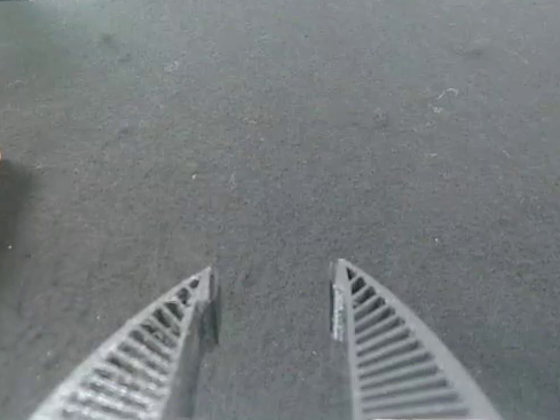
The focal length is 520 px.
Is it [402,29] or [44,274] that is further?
[402,29]

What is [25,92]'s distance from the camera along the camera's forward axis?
0.333m

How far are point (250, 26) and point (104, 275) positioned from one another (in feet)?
0.759

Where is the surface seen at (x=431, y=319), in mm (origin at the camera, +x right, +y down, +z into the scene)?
(63, 46, 220)

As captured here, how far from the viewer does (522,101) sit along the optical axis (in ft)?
1.052

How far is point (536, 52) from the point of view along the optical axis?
357 millimetres

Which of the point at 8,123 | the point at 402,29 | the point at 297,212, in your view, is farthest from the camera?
the point at 402,29

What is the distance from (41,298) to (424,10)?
33.4 centimetres

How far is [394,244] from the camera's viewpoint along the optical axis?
0.247 m

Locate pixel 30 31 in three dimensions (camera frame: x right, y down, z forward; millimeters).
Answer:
(-187, -134, 384)

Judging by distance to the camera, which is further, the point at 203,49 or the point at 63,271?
the point at 203,49

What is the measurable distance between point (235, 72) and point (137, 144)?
90 mm

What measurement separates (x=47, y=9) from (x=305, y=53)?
0.214 meters

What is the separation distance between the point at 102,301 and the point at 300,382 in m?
0.094

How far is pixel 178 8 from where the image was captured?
406 mm

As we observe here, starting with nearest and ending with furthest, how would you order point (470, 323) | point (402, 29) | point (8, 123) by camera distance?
1. point (470, 323)
2. point (8, 123)
3. point (402, 29)

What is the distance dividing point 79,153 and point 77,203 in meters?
0.039

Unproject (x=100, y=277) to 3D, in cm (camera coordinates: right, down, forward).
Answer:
(-8.2, 3.1, 23.5)

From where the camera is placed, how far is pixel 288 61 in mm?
353

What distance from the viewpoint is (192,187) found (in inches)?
10.76

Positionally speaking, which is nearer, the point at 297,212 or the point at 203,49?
the point at 297,212

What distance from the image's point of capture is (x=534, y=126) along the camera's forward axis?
0.999 ft

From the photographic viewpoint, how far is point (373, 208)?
0.262 metres
